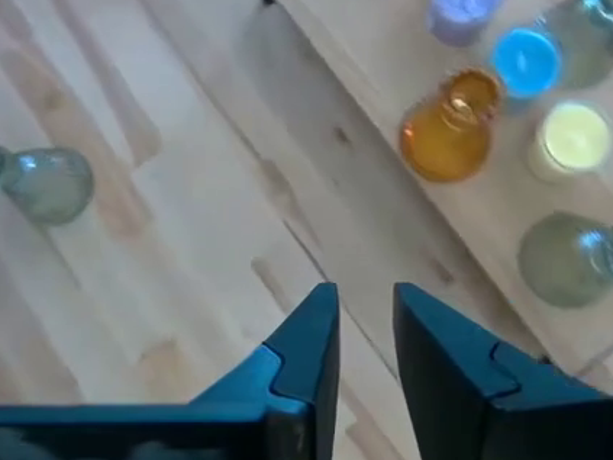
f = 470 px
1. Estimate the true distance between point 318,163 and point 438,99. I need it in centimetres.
14.7 cm.
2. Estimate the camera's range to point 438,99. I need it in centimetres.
27.8 cm.
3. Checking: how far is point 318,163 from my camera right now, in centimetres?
40.7 cm.
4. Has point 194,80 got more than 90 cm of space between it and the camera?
No.
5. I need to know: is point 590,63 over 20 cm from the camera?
Yes.
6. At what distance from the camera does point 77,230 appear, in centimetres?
42.3 cm.
